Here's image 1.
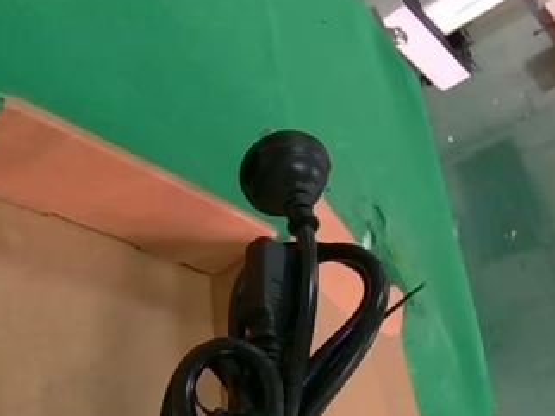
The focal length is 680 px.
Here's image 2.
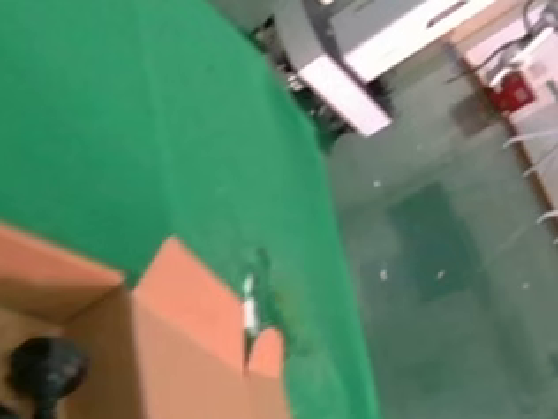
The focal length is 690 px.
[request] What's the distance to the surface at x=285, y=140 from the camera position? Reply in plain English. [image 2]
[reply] The surface at x=285, y=140 has a depth from the camera of 0.83 m.
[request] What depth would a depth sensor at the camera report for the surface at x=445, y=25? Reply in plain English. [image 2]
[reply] The z-distance from the camera to the surface at x=445, y=25 is 2.91 m.
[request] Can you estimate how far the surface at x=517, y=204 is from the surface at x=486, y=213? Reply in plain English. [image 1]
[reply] Measured in 3D, the distance from the surface at x=486, y=213 to the surface at x=517, y=204 is 0.61 m.
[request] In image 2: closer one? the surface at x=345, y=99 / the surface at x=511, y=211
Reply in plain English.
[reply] Weighing the surface at x=345, y=99 against the surface at x=511, y=211 for camera distance, the nearer is the surface at x=345, y=99.
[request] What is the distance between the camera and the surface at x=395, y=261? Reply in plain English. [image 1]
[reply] The scene depth at the surface at x=395, y=261 is 0.61 m.
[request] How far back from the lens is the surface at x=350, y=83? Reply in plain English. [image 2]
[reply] From where the picture was taken, the surface at x=350, y=83 is about 2.87 m away.
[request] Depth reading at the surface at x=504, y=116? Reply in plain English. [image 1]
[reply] The surface at x=504, y=116 sits 4.74 m from the camera.
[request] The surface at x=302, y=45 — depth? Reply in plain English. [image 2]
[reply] In camera coordinates, the surface at x=302, y=45 has a depth of 2.79 m.
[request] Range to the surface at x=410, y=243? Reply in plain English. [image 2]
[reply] Seen from the camera, the surface at x=410, y=243 lies at a depth of 3.80 m.
